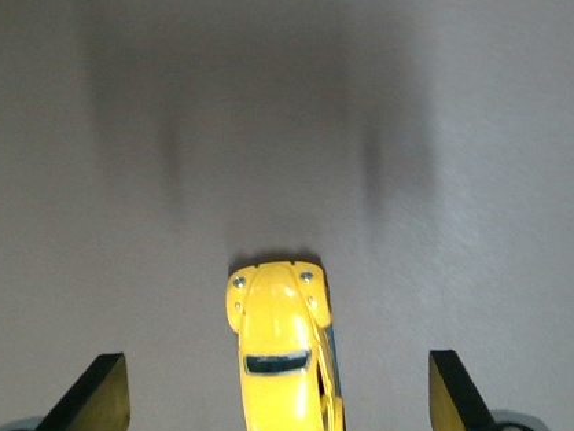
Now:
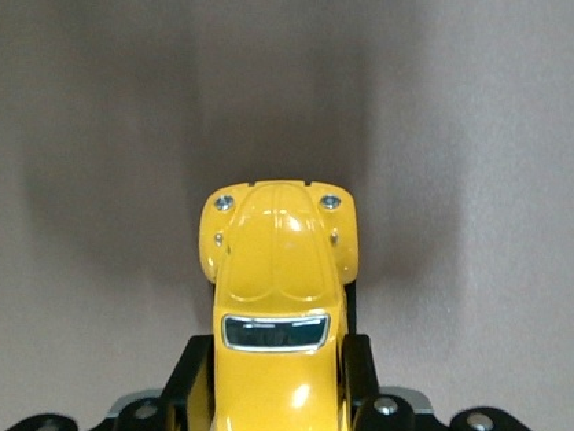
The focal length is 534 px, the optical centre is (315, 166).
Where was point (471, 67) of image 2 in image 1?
[418, 377]
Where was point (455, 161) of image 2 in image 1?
[411, 430]
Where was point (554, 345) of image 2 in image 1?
out of view
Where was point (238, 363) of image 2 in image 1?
moved
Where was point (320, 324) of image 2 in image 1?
moved
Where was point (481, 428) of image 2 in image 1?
on the gripper
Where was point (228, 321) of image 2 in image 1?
moved
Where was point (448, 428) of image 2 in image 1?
on the gripper
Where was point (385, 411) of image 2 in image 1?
on the gripper
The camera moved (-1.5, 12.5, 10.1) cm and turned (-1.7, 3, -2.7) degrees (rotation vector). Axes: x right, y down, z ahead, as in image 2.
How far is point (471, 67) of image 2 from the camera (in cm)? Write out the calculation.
Match in image 1: (418, 377)
Lens distortion: small
With the camera's turn undone = (418, 377) rotated by (1.7, -3, 2.7) degrees = (379, 361)
Disparity in y = 361 - 67 = 294 px
Pixels from centre = 361 - 166 = 195 px
Depth = (focal length * move down - pixels from centre * move ahead) / disparity = (534 * 12.5 - 195 * 10.1) / 294 = (6675 - 1969.5) / 294 = 4705.5 / 294 = 16.0 cm
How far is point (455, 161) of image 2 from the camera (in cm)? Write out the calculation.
Match in image 1: (411, 430)
Lens distortion: small
With the camera's turn undone = (411, 430) rotated by (1.7, -3, 2.7) degrees = (369, 412)
Disparity in y = 412 - 161 = 251 px
Pixels from centre = 412 - 166 = 246 px
Depth = (focal length * move down - pixels from centre * move ahead) / disparity = (534 * 12.5 - 246 * 10.1) / 251 = (6675 - 2484.6) / 251 = 4190.4 / 251 = 16.7 cm
